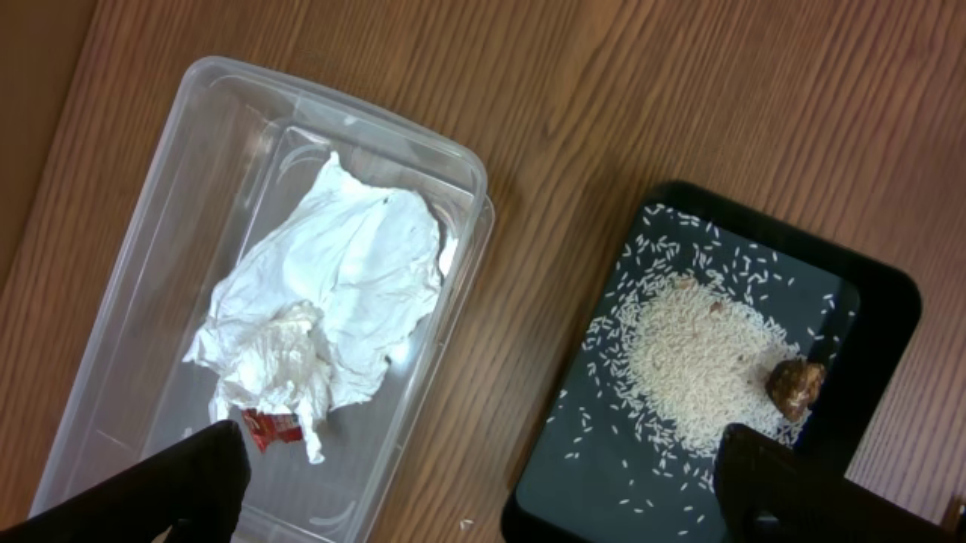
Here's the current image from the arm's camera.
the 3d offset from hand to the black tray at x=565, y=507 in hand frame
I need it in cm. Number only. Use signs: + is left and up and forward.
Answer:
-6.3, -24.1, 18.6
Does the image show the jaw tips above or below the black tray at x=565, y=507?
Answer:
above
